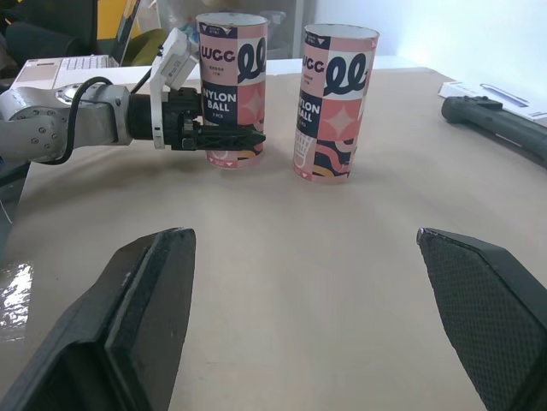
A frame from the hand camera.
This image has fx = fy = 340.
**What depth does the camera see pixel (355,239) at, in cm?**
Depth: 30.4 cm.

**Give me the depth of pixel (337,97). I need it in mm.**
I'd estimate 317 mm.

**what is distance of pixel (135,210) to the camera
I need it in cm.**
Its depth is about 32.6 cm.

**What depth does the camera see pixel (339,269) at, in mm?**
Close to 275 mm.

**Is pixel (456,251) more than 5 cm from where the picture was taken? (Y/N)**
Y

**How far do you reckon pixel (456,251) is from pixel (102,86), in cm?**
Roughly 37.9 cm.

